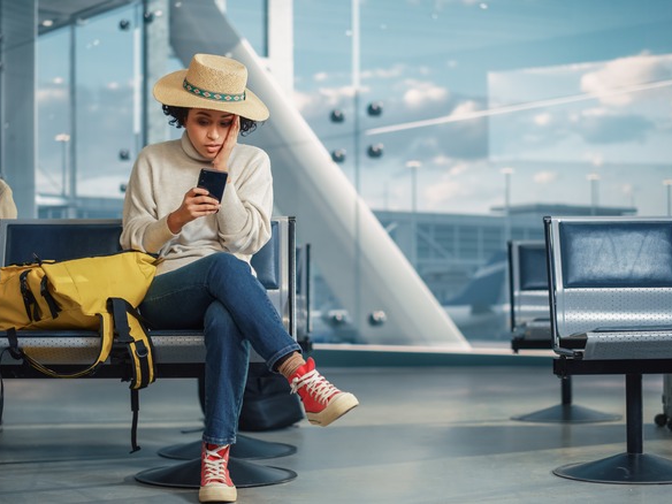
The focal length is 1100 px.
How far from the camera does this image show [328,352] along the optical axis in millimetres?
10204

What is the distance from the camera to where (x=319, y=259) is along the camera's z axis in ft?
34.2

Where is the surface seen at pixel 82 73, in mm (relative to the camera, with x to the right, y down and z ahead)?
(-2380, -1679, 10280)

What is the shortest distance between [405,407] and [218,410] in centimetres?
332

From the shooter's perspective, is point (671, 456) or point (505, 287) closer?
point (671, 456)

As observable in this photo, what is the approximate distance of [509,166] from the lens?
10288 millimetres

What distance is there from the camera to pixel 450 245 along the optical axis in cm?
1045

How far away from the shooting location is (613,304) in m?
4.17

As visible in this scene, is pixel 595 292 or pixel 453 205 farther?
pixel 453 205

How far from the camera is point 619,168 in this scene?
980 centimetres

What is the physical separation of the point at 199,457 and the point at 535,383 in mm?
4500

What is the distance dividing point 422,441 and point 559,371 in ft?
4.65

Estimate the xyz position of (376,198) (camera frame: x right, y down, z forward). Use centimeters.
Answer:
(39, -51, 1045)

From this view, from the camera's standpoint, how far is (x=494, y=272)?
10.4m

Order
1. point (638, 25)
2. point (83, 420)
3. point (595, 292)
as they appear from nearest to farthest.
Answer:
1. point (595, 292)
2. point (83, 420)
3. point (638, 25)

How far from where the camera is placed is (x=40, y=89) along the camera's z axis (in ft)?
33.5

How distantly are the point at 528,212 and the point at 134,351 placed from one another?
722cm

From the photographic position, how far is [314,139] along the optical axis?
1043 cm

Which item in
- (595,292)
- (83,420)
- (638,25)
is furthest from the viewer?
(638,25)

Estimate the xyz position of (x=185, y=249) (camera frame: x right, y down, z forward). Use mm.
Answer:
(-524, -10, 3833)

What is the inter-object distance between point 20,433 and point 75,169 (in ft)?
17.2

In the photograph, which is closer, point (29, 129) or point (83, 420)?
point (83, 420)

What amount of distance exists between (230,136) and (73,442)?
1.93 metres
